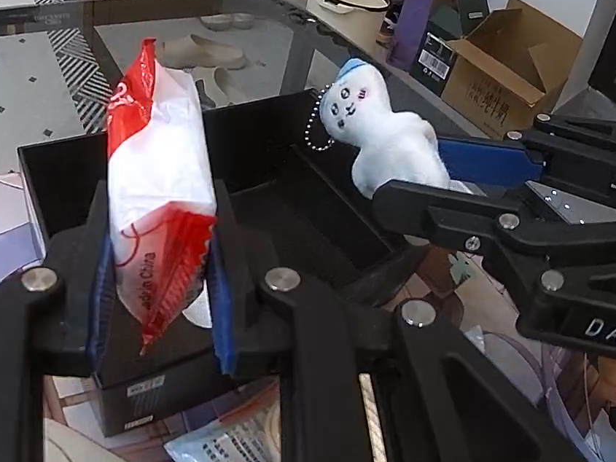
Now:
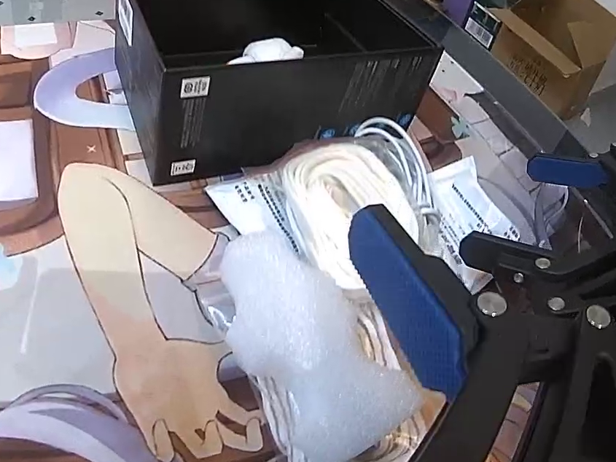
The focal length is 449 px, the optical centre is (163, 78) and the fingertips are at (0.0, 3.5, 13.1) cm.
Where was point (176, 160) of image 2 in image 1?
[130, 422]
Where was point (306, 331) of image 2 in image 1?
out of view
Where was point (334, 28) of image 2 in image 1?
[303, 163]
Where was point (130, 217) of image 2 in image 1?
out of view
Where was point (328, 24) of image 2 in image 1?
[291, 155]
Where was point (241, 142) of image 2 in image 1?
[205, 381]
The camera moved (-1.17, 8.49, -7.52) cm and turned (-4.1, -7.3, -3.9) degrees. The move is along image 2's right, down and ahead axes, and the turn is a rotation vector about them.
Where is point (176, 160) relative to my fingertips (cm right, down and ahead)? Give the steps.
In image 1: (130, 422)
Lens distortion: too large to triangulate
Depth by eye ≈ 22.3 cm
Right of the camera = (x − centre x) × depth ÷ focal length = (176 − 163) × 22.3 ÷ 449 = 0.6 cm
Down from the camera = (y − centre y) × depth ÷ focal length = (160 − 78) × 22.3 ÷ 449 = 4.1 cm
From the fingertips = (right, down, depth) − fingertips = (0.6, 4.1, 22.3) − (0.0, 3.5, 13.1) = (0.6, 0.6, 9.2) cm
Between the fingers? no
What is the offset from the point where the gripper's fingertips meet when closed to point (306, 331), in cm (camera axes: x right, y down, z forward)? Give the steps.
In image 1: out of view, so can't triangulate
Depth by eye ≈ 11.8 cm
Right of the camera ≈ 4.4 cm
Down from the camera ≈ 7.8 cm
From the fingertips = (right, down, depth) − fingertips = (4.4, 7.8, 11.8) − (0.0, 3.5, 13.1) = (4.4, 4.3, -1.3) cm
Between the fingers? no
